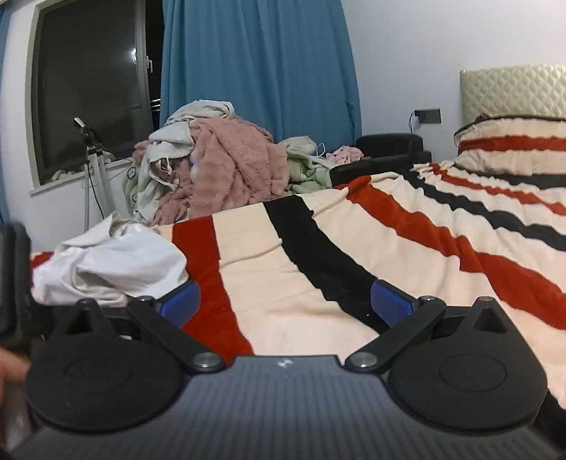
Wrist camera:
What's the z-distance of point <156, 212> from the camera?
Approximately 108.6 centimeters.
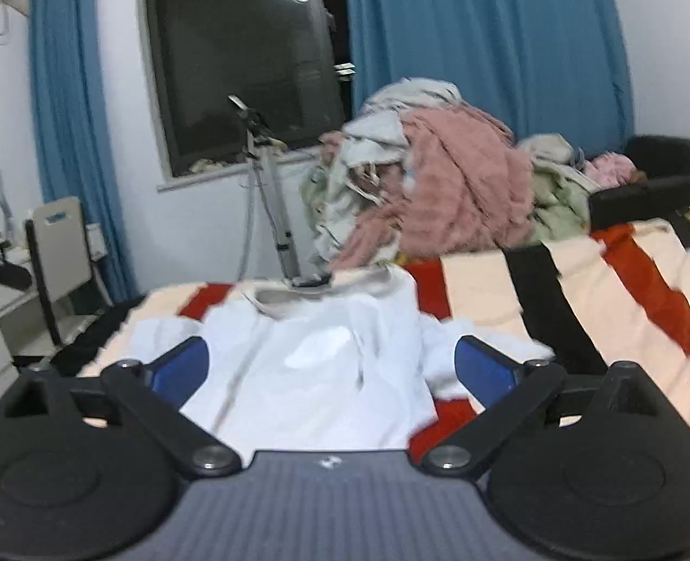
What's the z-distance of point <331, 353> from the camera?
Approximately 53.3 centimeters.
